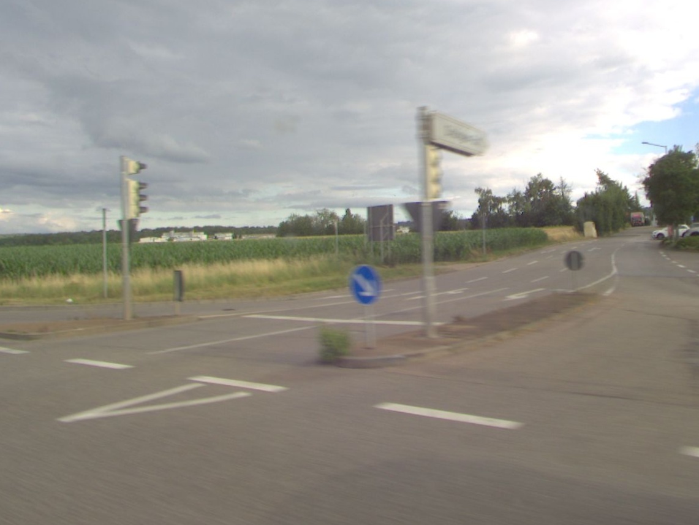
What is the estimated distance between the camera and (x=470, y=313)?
14.7 m

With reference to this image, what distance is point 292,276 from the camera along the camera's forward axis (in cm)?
2908

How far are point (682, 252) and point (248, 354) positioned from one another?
132 ft

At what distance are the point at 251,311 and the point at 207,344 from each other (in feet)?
19.9

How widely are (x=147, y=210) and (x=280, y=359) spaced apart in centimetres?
731

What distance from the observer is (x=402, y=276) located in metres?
30.7

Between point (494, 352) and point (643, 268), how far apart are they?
25.4 meters

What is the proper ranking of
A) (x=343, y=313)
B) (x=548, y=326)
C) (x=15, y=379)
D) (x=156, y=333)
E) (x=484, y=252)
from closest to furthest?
(x=15, y=379), (x=548, y=326), (x=156, y=333), (x=343, y=313), (x=484, y=252)

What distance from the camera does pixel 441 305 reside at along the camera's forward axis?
17471mm

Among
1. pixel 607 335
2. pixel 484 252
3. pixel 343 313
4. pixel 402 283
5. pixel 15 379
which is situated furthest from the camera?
pixel 484 252

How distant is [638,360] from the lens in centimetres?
824

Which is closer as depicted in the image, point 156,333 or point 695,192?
point 156,333

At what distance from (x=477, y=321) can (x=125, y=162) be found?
29.4 ft

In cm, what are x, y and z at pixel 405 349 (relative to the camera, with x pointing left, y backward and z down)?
(-85, -896, 125)

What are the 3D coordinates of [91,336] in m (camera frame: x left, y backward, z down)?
(5.19, -13.17, 1.43)

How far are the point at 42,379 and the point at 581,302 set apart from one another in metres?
11.9

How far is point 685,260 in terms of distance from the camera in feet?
113

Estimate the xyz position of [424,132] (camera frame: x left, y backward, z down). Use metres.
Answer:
(-1.27, -10.03, -2.10)

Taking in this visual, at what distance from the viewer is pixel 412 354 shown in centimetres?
863

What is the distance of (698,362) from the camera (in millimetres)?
8083

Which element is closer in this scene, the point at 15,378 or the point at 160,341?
the point at 15,378

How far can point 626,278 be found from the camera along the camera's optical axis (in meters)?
25.2
